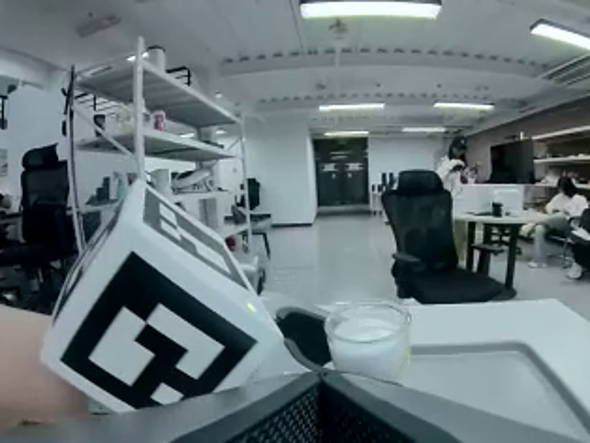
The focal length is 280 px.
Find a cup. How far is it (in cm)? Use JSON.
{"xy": [367, 333], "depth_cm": 17.2}
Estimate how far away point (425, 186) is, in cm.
173.9
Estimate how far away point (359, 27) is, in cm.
267.7
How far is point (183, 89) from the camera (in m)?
1.72
